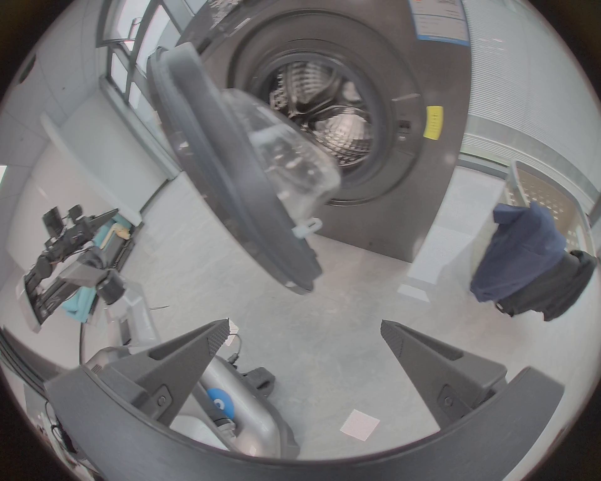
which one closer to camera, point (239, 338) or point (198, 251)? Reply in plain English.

The nearer one is point (239, 338).

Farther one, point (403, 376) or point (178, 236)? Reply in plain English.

Point (178, 236), I'd say.

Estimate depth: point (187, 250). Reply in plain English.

Maybe 1.068 m.

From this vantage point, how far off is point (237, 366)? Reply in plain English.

0.515 m.

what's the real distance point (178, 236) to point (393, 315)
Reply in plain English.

Close to 1.619 m.

